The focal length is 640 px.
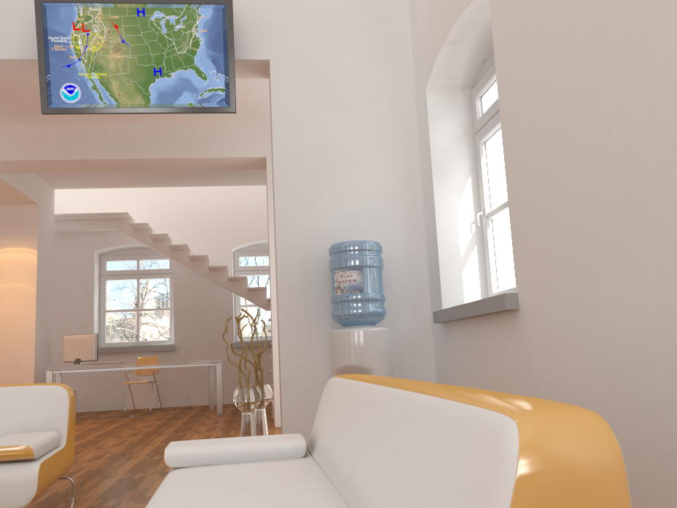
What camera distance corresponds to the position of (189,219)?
435 inches

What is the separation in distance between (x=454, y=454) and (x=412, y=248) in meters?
3.80

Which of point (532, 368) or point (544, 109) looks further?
point (532, 368)

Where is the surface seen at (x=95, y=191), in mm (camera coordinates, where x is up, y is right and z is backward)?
(1069, -4158, -10938)

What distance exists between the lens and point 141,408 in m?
10.5

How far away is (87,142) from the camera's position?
7105mm

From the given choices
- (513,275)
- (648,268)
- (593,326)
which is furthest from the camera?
(513,275)

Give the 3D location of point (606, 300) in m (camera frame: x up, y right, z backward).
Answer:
(-0.17, 0.98, -2.37)

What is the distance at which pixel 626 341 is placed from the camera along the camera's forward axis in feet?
7.39

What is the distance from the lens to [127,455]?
5.27m

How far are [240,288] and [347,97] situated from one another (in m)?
5.88

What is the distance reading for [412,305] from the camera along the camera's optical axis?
4755 millimetres

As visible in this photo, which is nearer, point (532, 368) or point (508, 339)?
point (532, 368)

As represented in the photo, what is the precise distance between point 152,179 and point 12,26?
15.5 ft

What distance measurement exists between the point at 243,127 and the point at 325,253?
314cm

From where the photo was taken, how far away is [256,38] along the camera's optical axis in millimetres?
4936

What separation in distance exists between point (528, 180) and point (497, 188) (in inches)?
65.7

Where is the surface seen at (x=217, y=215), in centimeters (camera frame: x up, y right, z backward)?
(67, -210, -1113)

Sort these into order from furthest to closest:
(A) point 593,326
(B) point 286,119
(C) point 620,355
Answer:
(B) point 286,119 → (A) point 593,326 → (C) point 620,355

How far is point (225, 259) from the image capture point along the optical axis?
1103 centimetres

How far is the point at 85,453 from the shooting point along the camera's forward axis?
5464 mm

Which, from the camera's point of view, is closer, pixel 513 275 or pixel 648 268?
pixel 648 268

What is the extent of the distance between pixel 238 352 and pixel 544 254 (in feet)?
27.9
